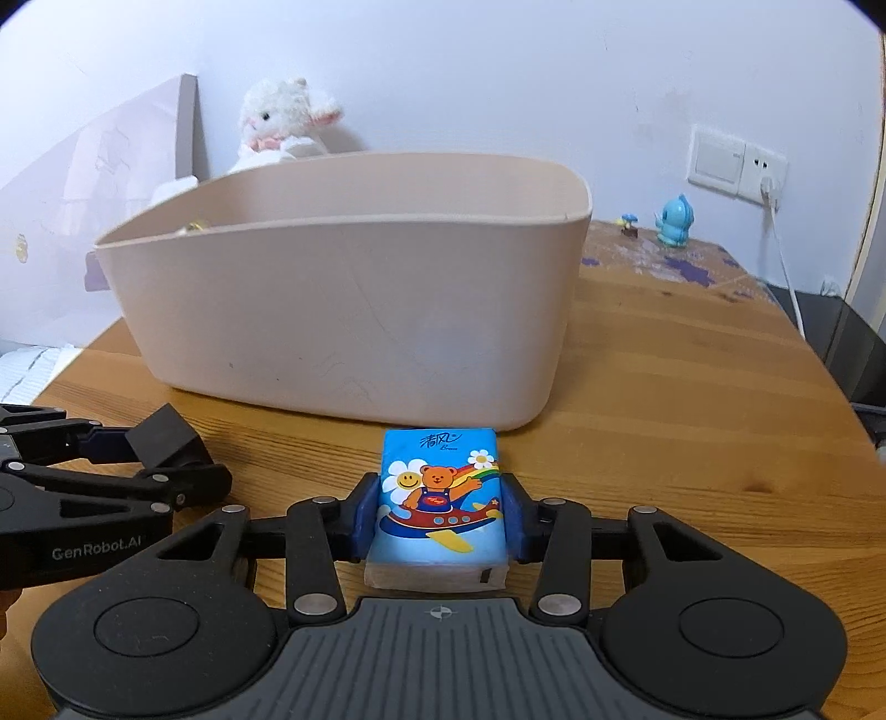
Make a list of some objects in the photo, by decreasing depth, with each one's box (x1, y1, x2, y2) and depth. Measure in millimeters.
1. small yellow blue toy: [615, 214, 638, 238]; 485 mm
2. blue toy figurine: [656, 194, 694, 246]; 453 mm
3. white plush sheep: [230, 78, 342, 172]; 428 mm
4. white charging cable: [760, 176, 806, 340]; 418 mm
5. beige plastic bin: [97, 153, 591, 429]; 154 mm

